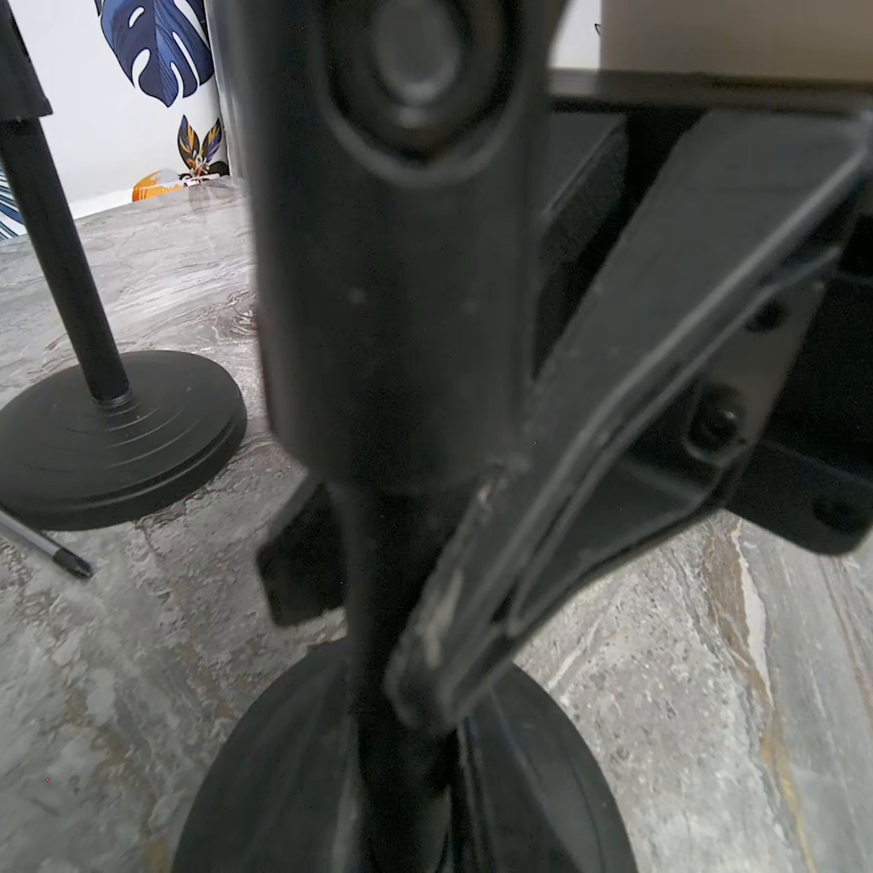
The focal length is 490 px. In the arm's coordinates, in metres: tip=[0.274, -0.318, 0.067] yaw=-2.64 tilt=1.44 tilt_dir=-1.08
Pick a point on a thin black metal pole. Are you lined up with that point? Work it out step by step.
Thin black metal pole: pixel (22, 147)
Where the gripper would land if it went straight down: (407, 819)
Offset right in the image: about -0.134 m
Offset up in the image: about 0.135 m
Image right, in the arm's axes = (cos(yaw), sin(yaw)) = (cos(-2.64), sin(-2.64)) = (-0.877, -0.481)
Image up, in the arm's axes = (-sin(yaw), cos(yaw)) = (0.481, -0.877)
Move = offset right * image right + offset up * image up = -0.134 * (-0.877, -0.481) + 0.135 * (0.481, -0.877) = (0.182, -0.054) m
Goal = tip + move = (0.274, -0.318) + (0.182, -0.054) = (0.456, -0.372) m
Distance to move = sqrt(0.182^2 + (-0.054)^2) = 0.190 m
Lined up (within 0.02 m)? 0.190 >= 0.02, so no
